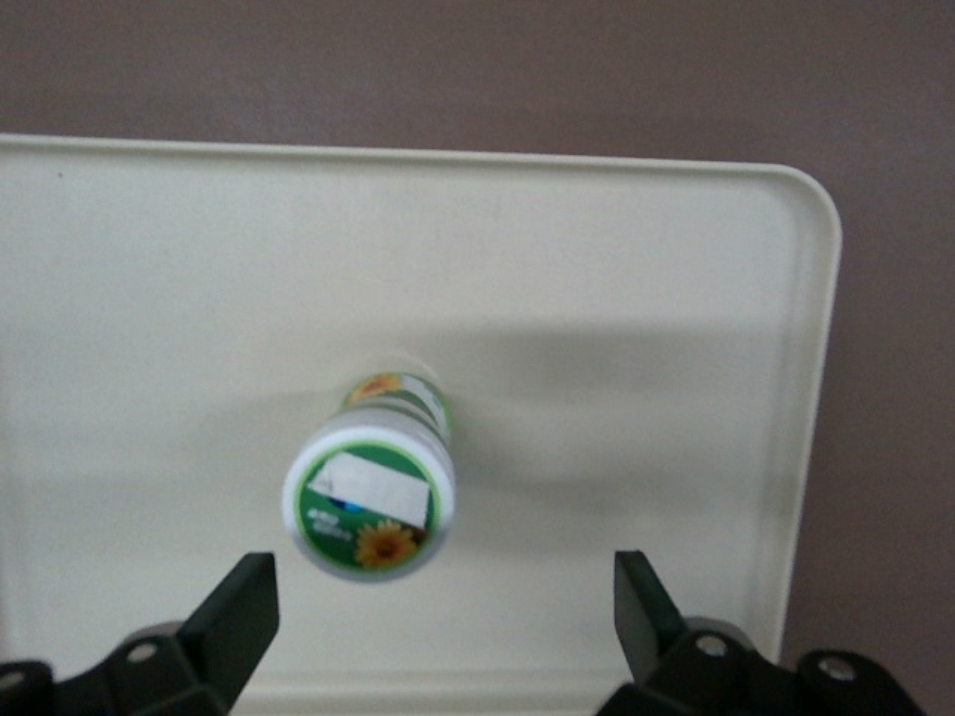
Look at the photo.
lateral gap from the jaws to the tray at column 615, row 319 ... 6.9cm to the right
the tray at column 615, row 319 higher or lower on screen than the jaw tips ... higher
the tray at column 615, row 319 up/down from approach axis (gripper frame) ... 5.7cm up
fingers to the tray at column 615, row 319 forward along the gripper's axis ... 11.7cm
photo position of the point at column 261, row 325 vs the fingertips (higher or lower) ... higher
